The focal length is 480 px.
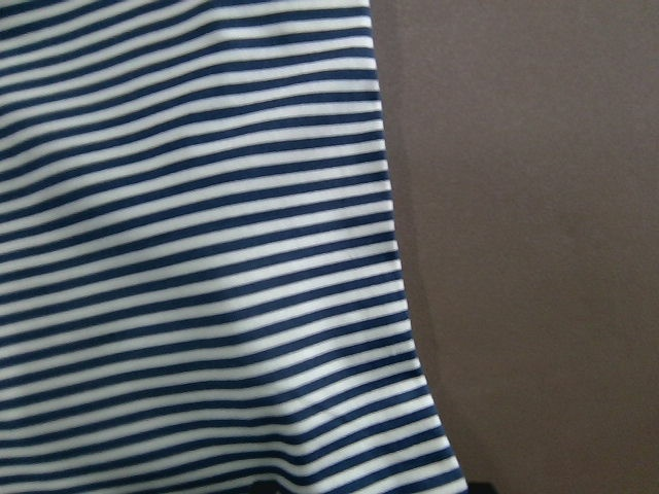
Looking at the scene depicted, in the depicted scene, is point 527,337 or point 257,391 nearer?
point 257,391

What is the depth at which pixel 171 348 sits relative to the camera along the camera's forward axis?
0.451 ft

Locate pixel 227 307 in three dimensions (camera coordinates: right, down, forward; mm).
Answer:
(-29, 17, 134)

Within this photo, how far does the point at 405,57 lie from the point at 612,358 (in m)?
0.118

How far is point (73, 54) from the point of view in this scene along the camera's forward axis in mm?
143

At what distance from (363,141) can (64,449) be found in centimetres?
12.7

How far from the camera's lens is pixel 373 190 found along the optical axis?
14.6 centimetres

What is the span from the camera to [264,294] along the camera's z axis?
0.443ft

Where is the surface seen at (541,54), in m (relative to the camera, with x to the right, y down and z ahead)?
(0.067, -0.061, 0.152)

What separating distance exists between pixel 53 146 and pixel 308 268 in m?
0.082

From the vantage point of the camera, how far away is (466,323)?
6.07 inches

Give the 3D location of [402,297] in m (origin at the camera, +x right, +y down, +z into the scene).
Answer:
(0.022, 0.016, 0.147)

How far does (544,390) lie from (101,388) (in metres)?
0.137

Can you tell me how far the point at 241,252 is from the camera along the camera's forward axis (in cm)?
13.5

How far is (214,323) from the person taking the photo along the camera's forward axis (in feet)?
0.443

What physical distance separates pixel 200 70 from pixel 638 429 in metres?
0.178

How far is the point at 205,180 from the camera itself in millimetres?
136

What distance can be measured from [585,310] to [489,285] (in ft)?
0.105

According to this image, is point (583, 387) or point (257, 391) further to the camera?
point (583, 387)

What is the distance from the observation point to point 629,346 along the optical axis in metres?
0.154
